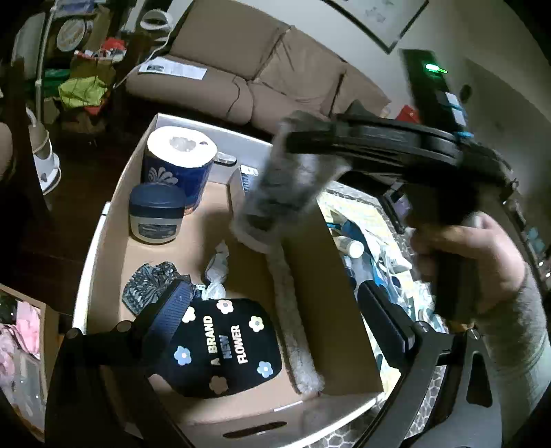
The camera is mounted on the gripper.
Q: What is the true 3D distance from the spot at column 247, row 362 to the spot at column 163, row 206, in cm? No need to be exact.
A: 20 cm.
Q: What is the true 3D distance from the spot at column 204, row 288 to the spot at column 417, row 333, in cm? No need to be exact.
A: 22 cm.
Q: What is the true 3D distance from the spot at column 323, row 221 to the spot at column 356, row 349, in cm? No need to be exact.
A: 17 cm.
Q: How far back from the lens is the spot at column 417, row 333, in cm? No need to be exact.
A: 6 cm.
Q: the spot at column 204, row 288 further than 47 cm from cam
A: No.
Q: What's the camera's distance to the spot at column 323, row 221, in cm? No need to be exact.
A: 29 cm.
